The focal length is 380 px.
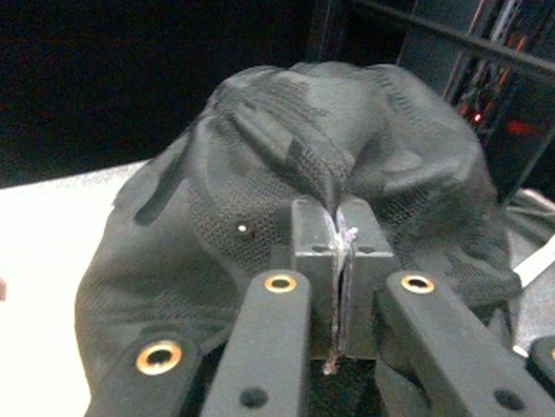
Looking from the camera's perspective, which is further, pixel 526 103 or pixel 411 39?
pixel 526 103

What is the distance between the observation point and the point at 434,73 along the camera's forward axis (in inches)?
53.53

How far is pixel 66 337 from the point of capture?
0.390 metres

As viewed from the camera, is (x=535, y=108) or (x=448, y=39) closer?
(x=448, y=39)

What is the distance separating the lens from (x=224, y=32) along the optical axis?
1186mm

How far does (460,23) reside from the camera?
3.929 feet

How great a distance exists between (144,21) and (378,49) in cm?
87.7

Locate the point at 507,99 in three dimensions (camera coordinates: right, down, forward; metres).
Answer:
(1.139, -0.537, 1.821)

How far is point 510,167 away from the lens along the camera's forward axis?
5.236 feet

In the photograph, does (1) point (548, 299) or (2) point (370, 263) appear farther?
(1) point (548, 299)

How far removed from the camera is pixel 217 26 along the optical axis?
1157mm

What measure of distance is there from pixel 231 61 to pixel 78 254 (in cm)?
96.7

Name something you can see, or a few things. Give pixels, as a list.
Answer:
- cap (313, 148)

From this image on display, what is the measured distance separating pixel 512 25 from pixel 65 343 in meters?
2.222

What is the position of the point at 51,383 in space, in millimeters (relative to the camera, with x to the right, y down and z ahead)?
(-210, 162, 354)

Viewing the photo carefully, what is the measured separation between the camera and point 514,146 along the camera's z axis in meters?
1.617

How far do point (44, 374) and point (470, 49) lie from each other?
114.6 centimetres

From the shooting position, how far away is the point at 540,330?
126.2cm
